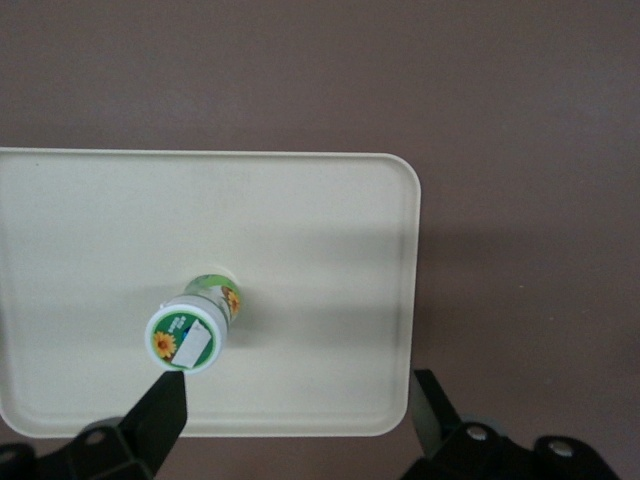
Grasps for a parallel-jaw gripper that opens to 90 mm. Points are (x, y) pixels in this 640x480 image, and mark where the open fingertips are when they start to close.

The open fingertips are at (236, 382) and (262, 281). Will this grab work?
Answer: No

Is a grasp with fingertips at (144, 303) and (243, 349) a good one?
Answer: Yes

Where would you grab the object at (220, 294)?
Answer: [[155, 293], [237, 348]]

